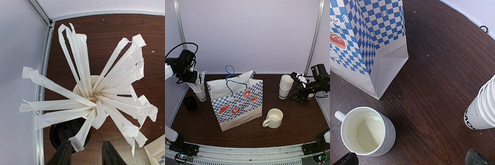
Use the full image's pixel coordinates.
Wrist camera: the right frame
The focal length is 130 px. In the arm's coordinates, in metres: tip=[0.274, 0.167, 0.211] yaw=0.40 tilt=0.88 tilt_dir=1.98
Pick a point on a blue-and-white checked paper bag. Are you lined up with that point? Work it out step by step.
Blue-and-white checked paper bag: at (361, 36)
Where the gripper would land if lowered vertically: (412, 154)
Error right in the image ≈ -0.075 m
Error up in the image ≈ 0.163 m
Image right, in the arm's axes = (cos(yaw), sin(yaw)) = (cos(0.40), sin(0.40)) = (0.921, 0.389)
Image up, in the arm's axes = (-sin(yaw), cos(yaw)) = (-0.389, 0.921)
Move = error right × image right + error up × image up = -0.075 × (0.921, 0.389) + 0.163 × (-0.389, 0.921) = (-0.132, 0.121) m
New position = tip + move = (0.274, 0.167) + (-0.132, 0.121) = (0.142, 0.288) m
Length of the move = √((-0.132)² + 0.121²) = 0.179 m
Lined up (within 0.02 m)? 0.179 ≥ 0.02, so no
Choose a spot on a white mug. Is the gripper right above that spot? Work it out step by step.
White mug: at (367, 131)
Where the gripper would land if lowered vertically: (412, 154)
Error right in the image ≈ -0.107 m
Error up in the image ≈ 0.051 m
Image right, in the arm's axes = (cos(yaw), sin(yaw)) = (cos(0.40), sin(0.40)) = (0.921, 0.389)
Image up, in the arm's axes = (-sin(yaw), cos(yaw)) = (-0.389, 0.921)
Move = error right × image right + error up × image up = -0.107 × (0.921, 0.389) + 0.051 × (-0.389, 0.921) = (-0.118, 0.005) m
New position = tip + move = (0.274, 0.167) + (-0.118, 0.005) = (0.156, 0.172) m
Length of the move = √((-0.118)² + 0.005²) = 0.118 m
Lined up (within 0.02 m)? 0.118 ≥ 0.02, so no
